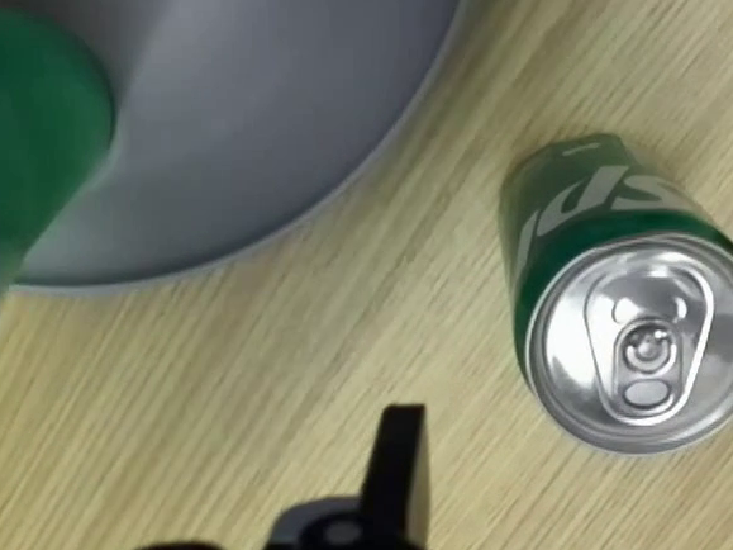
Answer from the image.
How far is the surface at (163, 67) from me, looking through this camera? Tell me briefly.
About 29.5 cm.
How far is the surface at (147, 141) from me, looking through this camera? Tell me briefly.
About 30.1 cm.
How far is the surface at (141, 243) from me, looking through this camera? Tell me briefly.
About 30.8 cm.
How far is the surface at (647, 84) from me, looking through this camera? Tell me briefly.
About 28.3 cm.
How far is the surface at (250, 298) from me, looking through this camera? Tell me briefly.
About 32.0 cm.
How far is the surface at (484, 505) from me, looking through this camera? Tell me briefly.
About 33.6 cm.
